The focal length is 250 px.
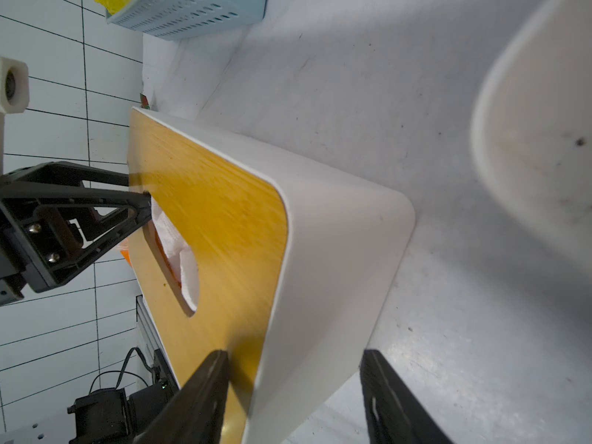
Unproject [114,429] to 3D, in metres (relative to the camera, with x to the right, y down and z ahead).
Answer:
(-0.276, 0.295, 0.376)

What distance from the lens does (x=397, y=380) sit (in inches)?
2.99

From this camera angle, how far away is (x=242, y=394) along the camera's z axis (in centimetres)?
8.2

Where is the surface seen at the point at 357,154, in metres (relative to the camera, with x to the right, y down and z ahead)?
(0.039, -0.040, 0.158)

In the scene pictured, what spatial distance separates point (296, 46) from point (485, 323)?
208 millimetres

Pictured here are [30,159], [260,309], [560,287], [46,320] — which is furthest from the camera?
[46,320]

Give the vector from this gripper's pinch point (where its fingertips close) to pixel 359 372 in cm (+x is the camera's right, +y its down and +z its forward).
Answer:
(4.1, 4.1, 6.7)

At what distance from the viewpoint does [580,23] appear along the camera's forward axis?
90 millimetres

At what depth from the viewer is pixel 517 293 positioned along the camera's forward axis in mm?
105

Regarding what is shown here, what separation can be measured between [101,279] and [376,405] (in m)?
0.744

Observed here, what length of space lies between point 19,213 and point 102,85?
51.1cm

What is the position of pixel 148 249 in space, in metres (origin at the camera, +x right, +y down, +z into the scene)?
(-0.110, 0.019, 0.186)

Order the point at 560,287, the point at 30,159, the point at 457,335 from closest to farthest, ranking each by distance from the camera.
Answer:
the point at 560,287
the point at 457,335
the point at 30,159

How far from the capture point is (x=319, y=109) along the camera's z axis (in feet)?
0.590

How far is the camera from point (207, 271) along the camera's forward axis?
0.105 m

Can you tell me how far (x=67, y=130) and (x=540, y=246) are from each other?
72.8 cm

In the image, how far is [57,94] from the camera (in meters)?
0.486

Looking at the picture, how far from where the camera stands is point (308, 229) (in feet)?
0.227

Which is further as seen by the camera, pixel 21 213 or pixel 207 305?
pixel 21 213

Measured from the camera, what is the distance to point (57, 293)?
1.871ft

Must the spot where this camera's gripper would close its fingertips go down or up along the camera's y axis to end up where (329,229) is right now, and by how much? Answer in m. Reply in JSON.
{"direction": "up", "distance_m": 0.048}

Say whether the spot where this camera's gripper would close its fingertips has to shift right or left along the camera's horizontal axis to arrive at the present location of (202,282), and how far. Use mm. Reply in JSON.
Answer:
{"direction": "left", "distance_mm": 42}

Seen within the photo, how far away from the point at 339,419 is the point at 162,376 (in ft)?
1.366

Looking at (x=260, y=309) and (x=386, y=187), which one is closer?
(x=260, y=309)

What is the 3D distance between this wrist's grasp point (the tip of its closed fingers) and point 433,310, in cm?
7.9

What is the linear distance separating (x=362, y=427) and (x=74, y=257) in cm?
22.7

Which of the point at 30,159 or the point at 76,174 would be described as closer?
the point at 76,174
